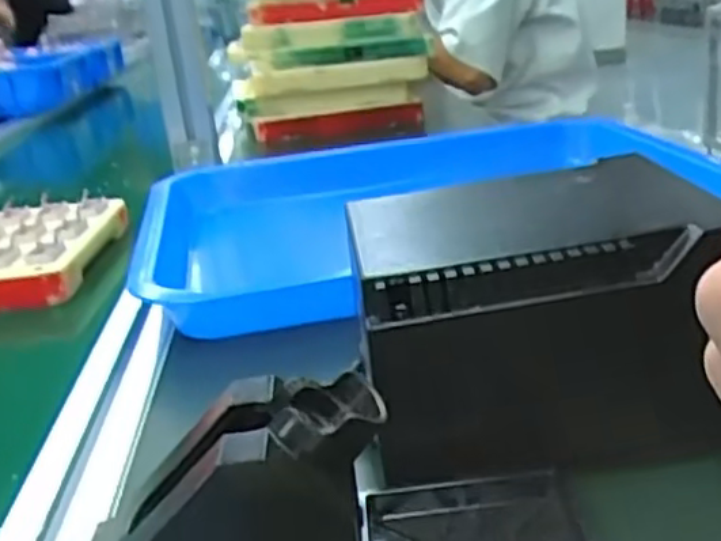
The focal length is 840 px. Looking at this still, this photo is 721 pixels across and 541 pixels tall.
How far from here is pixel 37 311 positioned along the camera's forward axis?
0.571 metres

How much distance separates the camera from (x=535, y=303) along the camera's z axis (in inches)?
11.18

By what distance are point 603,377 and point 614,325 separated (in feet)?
0.062

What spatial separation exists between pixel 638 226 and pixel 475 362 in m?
0.076

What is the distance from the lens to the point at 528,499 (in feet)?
0.946

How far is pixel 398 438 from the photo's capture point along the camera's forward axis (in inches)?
11.64

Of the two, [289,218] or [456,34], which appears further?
[456,34]

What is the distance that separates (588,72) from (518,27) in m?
0.158

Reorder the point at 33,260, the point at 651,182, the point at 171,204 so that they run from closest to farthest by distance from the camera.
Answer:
the point at 651,182
the point at 33,260
the point at 171,204

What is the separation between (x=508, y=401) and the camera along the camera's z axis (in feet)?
0.968

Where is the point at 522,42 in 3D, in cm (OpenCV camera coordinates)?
(28.9, -40.7, 149.9)

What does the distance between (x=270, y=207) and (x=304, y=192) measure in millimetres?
31

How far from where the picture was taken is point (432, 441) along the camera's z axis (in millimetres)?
297

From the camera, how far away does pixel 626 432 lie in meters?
0.296

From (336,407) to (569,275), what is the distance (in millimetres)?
94

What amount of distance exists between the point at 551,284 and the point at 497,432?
57 mm

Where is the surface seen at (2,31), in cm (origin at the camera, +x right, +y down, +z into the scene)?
(-86.0, -57.2, 205.0)

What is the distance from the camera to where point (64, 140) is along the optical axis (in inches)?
55.48

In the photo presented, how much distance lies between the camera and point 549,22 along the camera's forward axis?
150.6 cm

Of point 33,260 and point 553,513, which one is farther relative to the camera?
point 33,260

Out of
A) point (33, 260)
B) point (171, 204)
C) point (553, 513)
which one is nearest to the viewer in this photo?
point (553, 513)

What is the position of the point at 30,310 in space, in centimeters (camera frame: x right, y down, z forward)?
(-22.0, 2.7, 56.9)

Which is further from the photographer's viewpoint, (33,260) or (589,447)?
(33,260)
